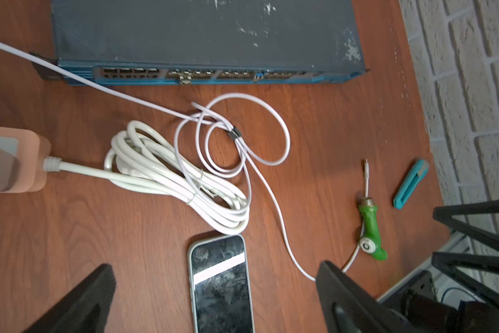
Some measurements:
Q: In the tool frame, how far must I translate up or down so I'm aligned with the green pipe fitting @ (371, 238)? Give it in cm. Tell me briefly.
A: Move the gripper 20.8cm down.
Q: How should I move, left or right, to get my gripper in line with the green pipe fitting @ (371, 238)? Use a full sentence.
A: To grasp the green pipe fitting @ (371, 238), the jaws have to slide right.
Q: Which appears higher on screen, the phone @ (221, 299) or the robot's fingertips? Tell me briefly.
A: The robot's fingertips are higher in the photo.
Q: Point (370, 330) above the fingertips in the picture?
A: No.
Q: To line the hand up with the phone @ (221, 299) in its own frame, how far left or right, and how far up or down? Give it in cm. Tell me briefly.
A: It's 0.4cm right and 17.8cm down in the gripper's frame.
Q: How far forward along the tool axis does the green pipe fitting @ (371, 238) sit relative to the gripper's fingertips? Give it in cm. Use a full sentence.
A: Measured along the approach axis, the fingertips are short of the green pipe fitting @ (371, 238) by 19.9cm.
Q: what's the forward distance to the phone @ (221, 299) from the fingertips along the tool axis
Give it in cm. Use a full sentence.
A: The approach-axis offset between the TCP and the phone @ (221, 299) is 8.9cm.
